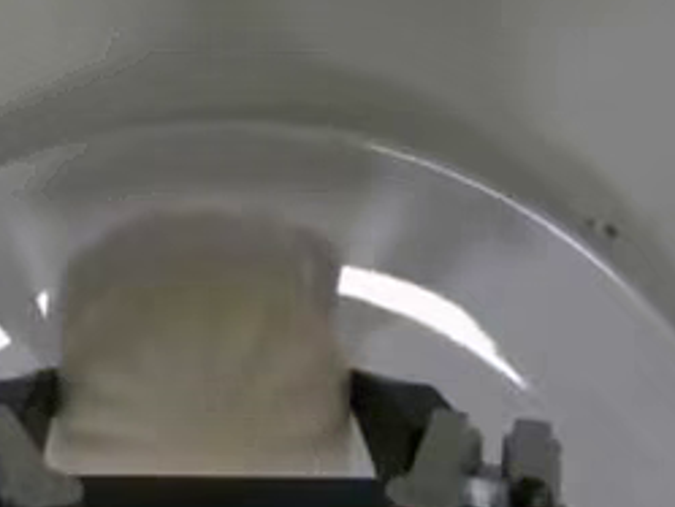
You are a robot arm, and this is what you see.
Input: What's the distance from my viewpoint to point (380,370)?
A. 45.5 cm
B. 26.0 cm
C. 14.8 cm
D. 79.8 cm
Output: B
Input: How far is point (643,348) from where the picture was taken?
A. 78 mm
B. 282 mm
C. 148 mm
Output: B
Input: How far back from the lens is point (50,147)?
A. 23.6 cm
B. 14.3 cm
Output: A
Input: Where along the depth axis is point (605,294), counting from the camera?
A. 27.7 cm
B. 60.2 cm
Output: A
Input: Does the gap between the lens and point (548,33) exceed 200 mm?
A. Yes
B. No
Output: A
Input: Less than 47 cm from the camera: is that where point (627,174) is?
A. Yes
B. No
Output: A
